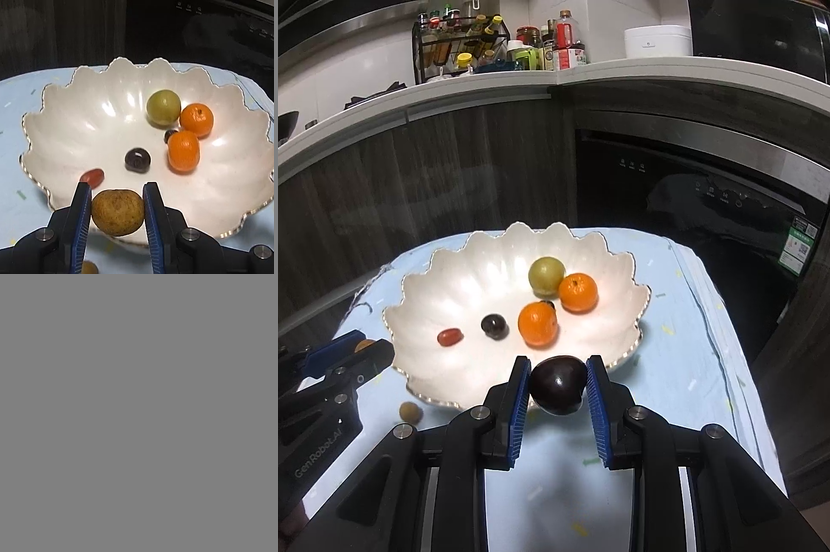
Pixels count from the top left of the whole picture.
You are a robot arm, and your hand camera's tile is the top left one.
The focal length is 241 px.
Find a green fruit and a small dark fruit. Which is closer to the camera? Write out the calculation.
Green fruit: pixel (163, 107), depth ≈ 31.0 cm
Small dark fruit: pixel (137, 160), depth ≈ 26.3 cm
Depths: 26.3 < 31.0
Answer: small dark fruit
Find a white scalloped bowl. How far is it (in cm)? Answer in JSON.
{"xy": [249, 112], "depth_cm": 27.9}
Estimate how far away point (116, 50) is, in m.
0.756
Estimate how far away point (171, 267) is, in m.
0.063
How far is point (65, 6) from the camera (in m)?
0.548
